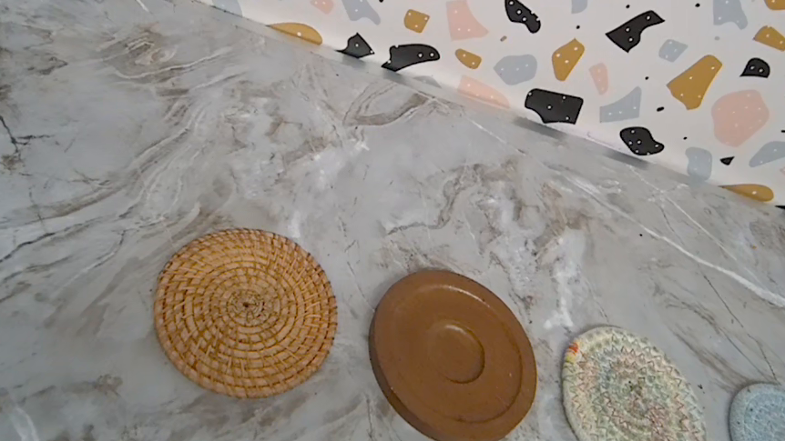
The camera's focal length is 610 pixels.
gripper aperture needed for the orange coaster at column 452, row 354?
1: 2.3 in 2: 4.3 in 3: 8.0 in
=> 2
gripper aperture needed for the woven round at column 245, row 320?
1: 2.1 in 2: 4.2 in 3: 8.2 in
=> 2
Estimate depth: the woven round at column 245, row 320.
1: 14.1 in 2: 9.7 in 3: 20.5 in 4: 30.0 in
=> 1
